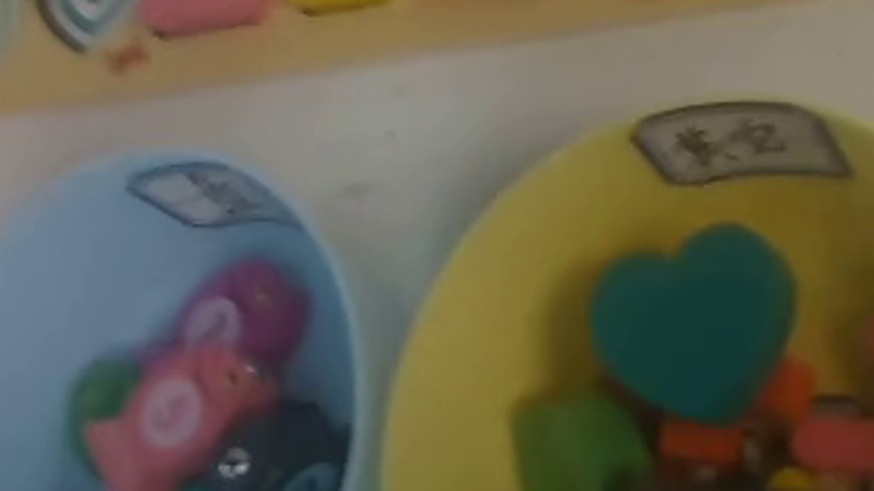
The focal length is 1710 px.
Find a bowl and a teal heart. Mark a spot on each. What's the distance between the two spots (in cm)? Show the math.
Bowl: at (872, 236), depth ≈ 33.3 cm
Teal heart: at (696, 324), depth ≈ 31.6 cm
Offset in the image plane ≈ 3.9 cm
Depth offset = 33.3 − 31.6 = 1.7 cm
Distance = √(offset in the image plane² + depth offset²) = √(3.9² + 1.7²) = 4.3 cm
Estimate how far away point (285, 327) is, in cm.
38.4
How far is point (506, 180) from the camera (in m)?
0.383
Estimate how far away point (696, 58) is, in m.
0.371
